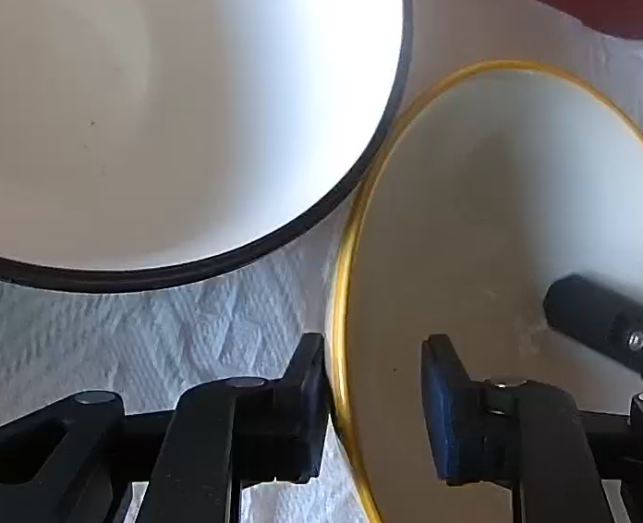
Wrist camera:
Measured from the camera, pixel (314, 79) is 14.7 centimetres away.
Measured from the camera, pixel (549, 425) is 8.8 centimetres away.
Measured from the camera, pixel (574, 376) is 20.5 centimetres away.
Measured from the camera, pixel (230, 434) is 8.8 centimetres away.
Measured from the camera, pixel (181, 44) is 19.1 centimetres away.
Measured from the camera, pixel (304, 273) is 20.1 centimetres away.
